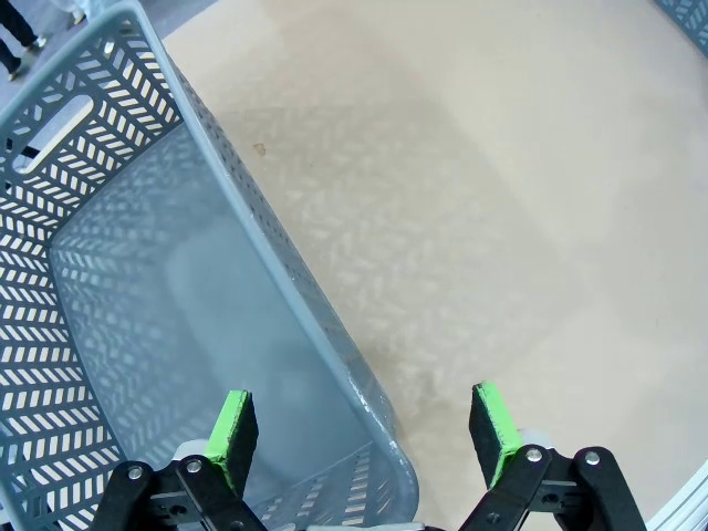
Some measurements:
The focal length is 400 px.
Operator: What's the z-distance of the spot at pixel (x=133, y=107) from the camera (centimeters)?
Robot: 24.8 cm
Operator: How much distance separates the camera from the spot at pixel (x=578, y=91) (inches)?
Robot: 10.1 in
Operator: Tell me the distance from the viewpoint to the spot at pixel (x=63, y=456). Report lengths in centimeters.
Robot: 19.6 cm
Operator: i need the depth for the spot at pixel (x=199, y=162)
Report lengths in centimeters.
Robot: 28.0 cm
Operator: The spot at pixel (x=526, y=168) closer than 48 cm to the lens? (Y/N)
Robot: Y
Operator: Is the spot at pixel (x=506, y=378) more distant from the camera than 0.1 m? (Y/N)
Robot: Y
